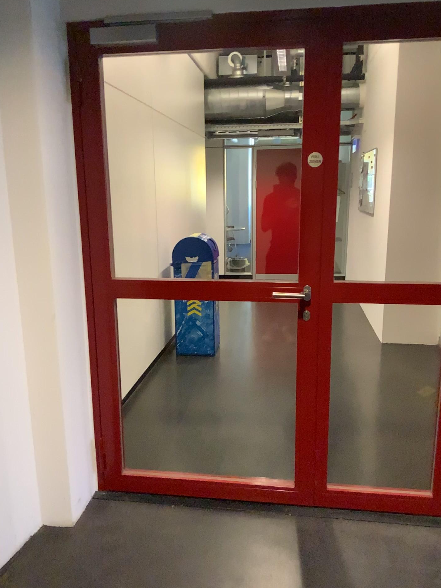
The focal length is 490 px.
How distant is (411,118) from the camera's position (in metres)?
4.41

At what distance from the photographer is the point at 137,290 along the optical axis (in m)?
2.26

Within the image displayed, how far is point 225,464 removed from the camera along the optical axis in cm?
269

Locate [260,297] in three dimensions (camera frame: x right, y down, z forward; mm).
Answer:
(174, 15, 2156)

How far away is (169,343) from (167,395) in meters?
1.07

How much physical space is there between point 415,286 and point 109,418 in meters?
1.57

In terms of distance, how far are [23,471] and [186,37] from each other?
193cm

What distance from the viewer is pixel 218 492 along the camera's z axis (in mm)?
2414

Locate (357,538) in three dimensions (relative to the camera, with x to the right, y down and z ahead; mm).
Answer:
(596, 1064, 2150)

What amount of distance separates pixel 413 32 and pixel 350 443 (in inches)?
84.8

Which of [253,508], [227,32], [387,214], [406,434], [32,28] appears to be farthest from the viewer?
[387,214]

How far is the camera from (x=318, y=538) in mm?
2153

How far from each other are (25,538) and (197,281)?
1347 millimetres

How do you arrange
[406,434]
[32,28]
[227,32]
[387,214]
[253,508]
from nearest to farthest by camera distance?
[32,28] → [227,32] → [253,508] → [406,434] → [387,214]

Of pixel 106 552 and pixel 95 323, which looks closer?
pixel 106 552

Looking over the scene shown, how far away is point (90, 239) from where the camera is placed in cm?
225

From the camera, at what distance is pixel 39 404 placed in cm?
213

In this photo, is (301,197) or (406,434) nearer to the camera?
(301,197)

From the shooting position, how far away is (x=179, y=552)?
2.07 metres

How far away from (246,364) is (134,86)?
2386 millimetres

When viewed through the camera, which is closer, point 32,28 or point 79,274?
point 32,28

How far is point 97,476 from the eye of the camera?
2478 mm

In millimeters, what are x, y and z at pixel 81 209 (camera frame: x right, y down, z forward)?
(-625, -381, 2218)
